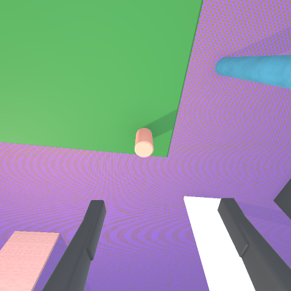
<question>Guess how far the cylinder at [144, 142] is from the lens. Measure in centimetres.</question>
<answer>It's 14.9 cm away.</answer>
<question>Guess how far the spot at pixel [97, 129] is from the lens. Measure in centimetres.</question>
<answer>It's 18.1 cm away.</answer>
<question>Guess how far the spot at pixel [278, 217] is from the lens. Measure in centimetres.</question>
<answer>It's 151.8 cm away.</answer>
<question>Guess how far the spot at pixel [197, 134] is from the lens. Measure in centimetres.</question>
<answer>It's 103.6 cm away.</answer>
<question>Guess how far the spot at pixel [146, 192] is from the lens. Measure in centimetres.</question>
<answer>It's 131.6 cm away.</answer>
